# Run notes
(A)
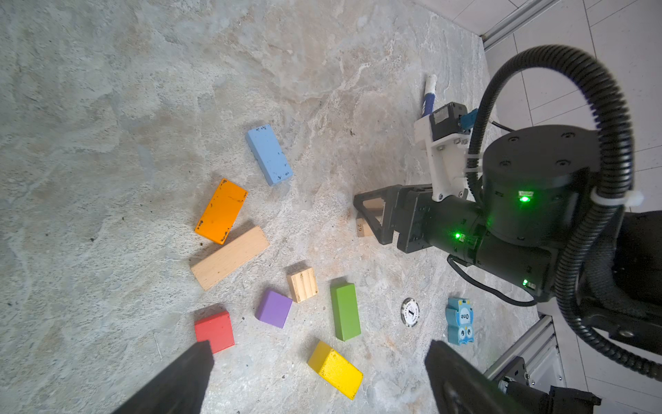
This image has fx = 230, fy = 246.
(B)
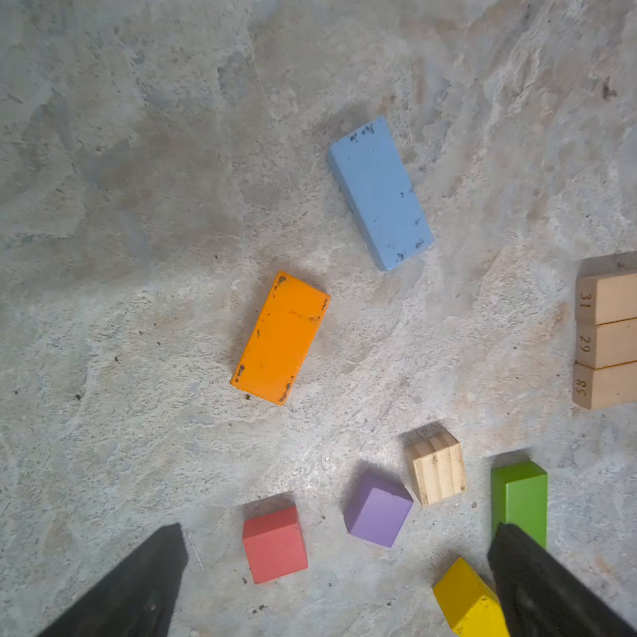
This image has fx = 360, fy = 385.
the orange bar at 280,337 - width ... 3 centimetres.
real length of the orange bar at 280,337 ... 6 centimetres.
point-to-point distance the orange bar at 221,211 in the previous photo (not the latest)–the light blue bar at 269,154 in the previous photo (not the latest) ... 8 centimetres.
